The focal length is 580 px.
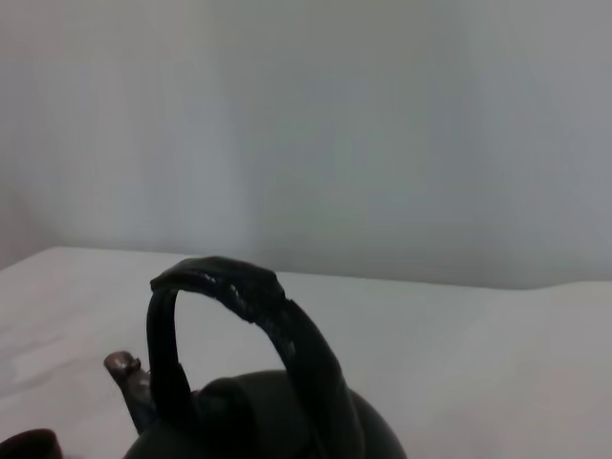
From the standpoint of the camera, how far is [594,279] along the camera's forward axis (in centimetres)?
46.4

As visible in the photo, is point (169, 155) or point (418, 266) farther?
point (169, 155)

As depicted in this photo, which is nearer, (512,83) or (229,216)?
(512,83)

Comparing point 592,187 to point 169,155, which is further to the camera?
point 169,155

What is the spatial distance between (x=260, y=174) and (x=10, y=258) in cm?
65.7

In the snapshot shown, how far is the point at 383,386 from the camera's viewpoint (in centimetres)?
37.4

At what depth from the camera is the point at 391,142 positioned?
51.6 centimetres

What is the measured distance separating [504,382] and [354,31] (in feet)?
1.009

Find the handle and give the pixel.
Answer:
(257, 315)

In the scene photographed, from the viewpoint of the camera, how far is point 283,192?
0.615 meters

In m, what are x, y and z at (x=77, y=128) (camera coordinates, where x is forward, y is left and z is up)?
(0.773, 0.311, 0.136)

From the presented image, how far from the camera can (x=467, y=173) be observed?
1.593 feet

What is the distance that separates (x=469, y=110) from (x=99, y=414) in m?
0.361

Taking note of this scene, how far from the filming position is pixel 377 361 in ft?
1.319

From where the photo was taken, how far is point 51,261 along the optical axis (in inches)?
32.77

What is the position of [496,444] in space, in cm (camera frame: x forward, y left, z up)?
(30.7, -9.7, -11.2)

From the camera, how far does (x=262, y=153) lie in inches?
24.01

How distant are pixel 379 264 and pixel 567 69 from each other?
0.827 feet
